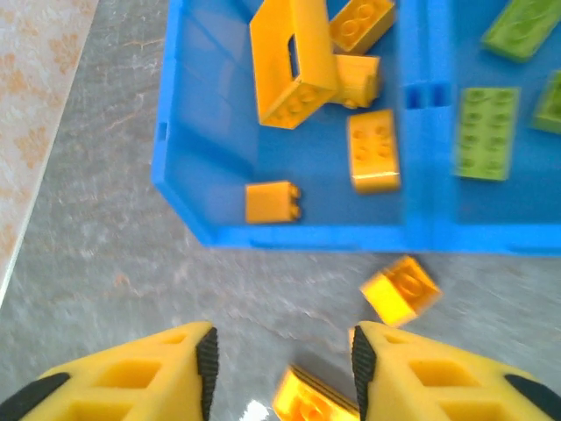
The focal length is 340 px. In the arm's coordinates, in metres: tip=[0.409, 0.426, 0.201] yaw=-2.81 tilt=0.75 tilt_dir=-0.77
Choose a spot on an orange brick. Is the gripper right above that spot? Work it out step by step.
Orange brick: at (314, 402)
Where the gripper would land: (373, 300)
Offset right in the image ≈ -0.044 m
Offset up in the image ≈ -0.069 m
Image right, in the arm's axes = (cos(yaw), sin(yaw)) = (cos(-2.81), sin(-2.81)) = (-0.946, -0.326)
Image up, in the arm's axes = (-sin(yaw), cos(yaw)) = (0.326, -0.946)
Move = offset right × image right + offset up × image up = -0.044 × (-0.946, -0.326) + (-0.069) × (0.326, -0.946) = (0.019, 0.080) m
Goal = tip + move = (0.409, 0.426) + (0.019, 0.080) = (0.428, 0.506) m
Length of the move = √(0.019² + 0.080²) = 0.082 m
Lined up (within 0.02 m)? 0.082 ≥ 0.02, so no
